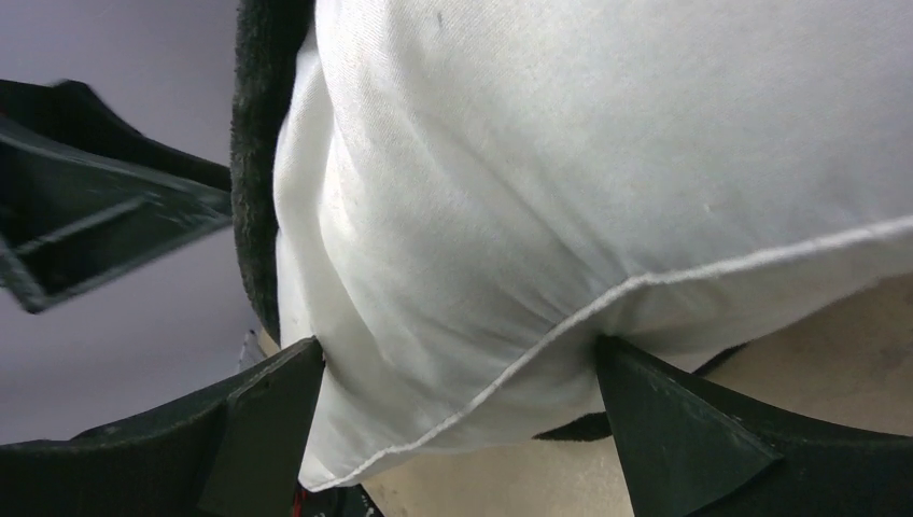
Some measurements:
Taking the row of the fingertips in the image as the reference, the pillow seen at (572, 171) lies above it.
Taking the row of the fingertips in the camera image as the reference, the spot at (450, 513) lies below it.
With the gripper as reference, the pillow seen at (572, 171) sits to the right.
